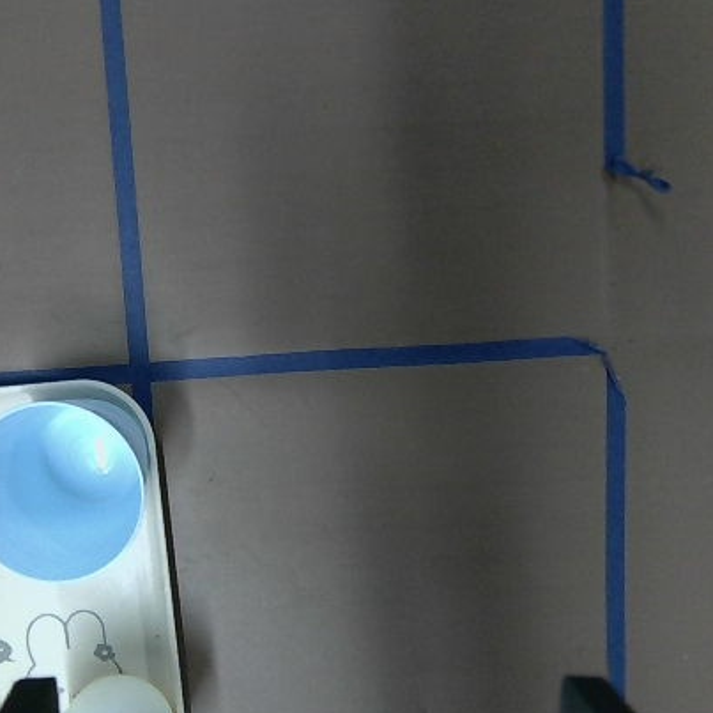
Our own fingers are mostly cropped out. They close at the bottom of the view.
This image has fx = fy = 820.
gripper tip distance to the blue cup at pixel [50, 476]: 282 mm
